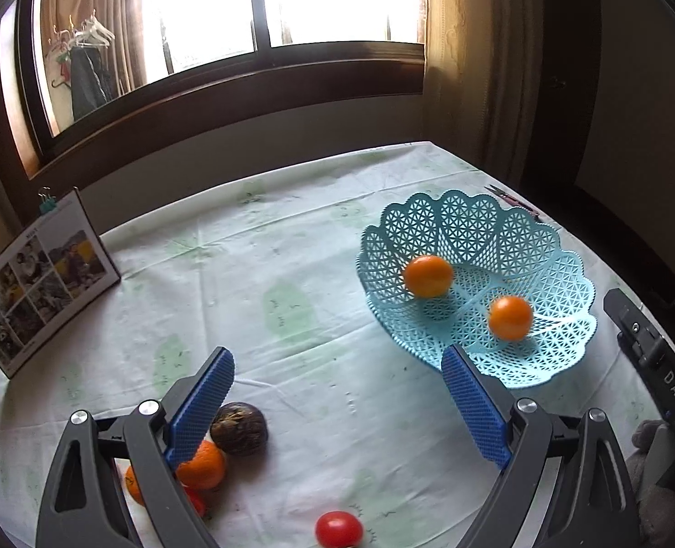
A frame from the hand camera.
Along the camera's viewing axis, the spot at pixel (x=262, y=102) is 57.6 cm out.
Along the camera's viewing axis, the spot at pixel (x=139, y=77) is 122.4 cm out.
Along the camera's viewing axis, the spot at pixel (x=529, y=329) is 19.1 cm out.
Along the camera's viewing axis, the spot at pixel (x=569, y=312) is 18.2 cm out.
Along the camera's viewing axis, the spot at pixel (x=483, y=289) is 24.7 cm out.
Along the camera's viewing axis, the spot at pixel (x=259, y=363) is 21.6 cm out.
